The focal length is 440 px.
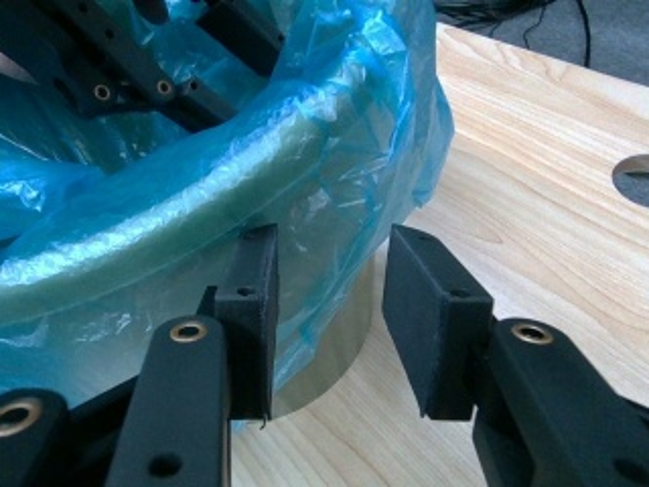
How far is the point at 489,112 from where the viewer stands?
0.371 m

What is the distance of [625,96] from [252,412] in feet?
1.303

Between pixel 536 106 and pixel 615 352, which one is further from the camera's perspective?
pixel 536 106

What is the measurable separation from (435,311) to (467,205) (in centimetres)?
25.8

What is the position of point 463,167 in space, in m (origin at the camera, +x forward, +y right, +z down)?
(0.340, 0.104, -0.057)

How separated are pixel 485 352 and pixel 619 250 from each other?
0.257m

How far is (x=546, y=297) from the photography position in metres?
0.271

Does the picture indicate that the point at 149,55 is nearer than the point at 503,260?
Yes

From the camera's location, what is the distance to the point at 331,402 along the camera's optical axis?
0.254 m

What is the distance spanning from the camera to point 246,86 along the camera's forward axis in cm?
22.5

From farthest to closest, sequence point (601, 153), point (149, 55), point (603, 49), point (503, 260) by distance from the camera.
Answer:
point (603, 49)
point (601, 153)
point (503, 260)
point (149, 55)

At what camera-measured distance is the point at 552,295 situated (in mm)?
271

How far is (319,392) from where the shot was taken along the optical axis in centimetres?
25.6

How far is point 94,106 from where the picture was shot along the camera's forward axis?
13.7 cm

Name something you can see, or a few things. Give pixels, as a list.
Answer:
- bin (321,339)

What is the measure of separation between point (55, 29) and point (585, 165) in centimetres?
32.9

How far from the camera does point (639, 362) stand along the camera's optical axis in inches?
9.54

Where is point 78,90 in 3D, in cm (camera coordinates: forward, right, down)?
(13.2, -7.8, -4.8)
